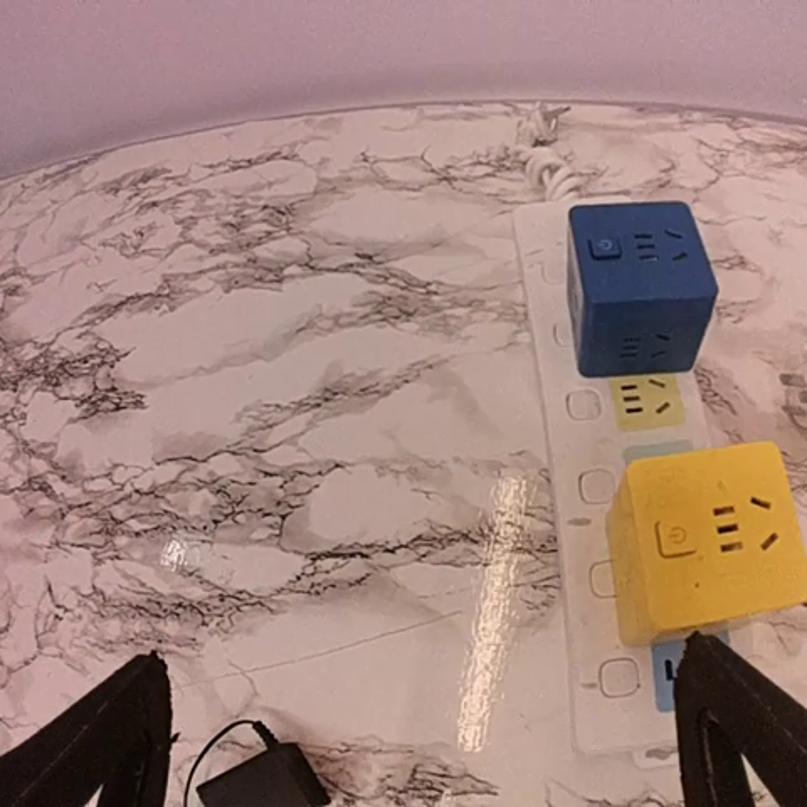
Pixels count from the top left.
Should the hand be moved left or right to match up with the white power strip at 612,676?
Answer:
Right.
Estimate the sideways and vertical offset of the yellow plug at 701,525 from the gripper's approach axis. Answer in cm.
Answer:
Right: 9.4 centimeters / down: 2.4 centimeters.
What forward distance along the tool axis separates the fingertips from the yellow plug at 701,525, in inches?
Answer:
Roughly 2.9 inches.
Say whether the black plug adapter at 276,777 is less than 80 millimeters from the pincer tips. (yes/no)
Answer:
No.
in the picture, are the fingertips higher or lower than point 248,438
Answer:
Lower.
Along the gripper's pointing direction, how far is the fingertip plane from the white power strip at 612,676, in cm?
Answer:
Roughly 7.3 centimeters.
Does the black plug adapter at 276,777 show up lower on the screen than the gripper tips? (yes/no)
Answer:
Yes.
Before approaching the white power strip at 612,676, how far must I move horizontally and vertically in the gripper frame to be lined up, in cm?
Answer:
Right: 7.9 centimeters / down: 10.0 centimeters.
